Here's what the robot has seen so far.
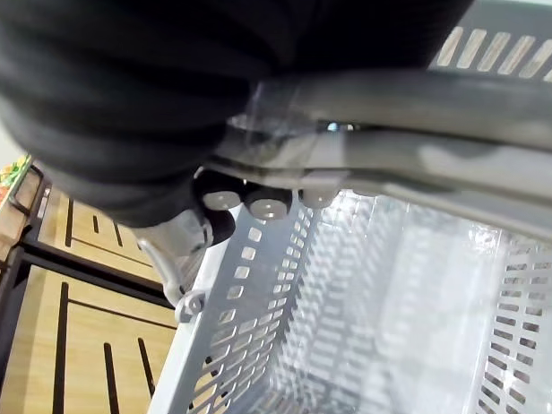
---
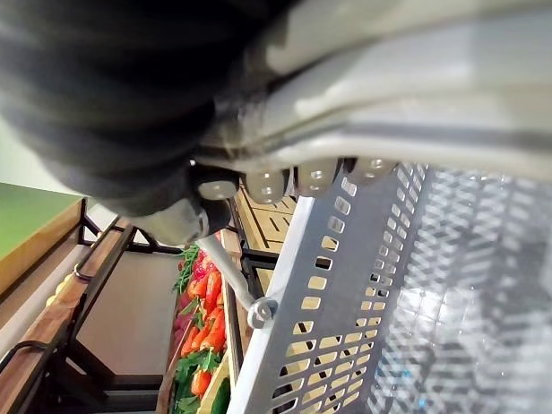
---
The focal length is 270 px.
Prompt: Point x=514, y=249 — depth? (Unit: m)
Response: Approximately 0.223 m.

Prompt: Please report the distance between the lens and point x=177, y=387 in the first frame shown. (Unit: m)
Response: It's 0.148 m away.

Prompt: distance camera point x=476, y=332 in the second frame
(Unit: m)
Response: The depth is 0.226 m.

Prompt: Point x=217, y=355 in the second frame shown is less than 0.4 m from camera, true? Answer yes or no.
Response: No.

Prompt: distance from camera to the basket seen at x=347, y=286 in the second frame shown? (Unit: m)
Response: Its depth is about 0.216 m.

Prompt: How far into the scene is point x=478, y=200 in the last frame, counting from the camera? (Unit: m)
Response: It's roughly 0.247 m from the lens.

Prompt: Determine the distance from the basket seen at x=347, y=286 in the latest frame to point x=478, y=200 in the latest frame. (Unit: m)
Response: Around 0.145 m.

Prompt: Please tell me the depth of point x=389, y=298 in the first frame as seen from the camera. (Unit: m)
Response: Point x=389, y=298 in the first frame sits about 0.294 m away.

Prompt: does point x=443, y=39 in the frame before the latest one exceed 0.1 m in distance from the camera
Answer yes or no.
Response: No.

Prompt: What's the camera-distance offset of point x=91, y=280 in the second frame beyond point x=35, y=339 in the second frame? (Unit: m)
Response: My estimate is 0.211 m.

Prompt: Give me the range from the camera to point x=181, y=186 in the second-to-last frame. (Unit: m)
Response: 0.073 m from the camera.

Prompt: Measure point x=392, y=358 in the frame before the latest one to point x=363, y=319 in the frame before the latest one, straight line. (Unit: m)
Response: Estimated: 0.046 m.

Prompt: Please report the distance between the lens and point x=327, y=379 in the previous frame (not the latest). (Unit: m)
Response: Close to 0.295 m.

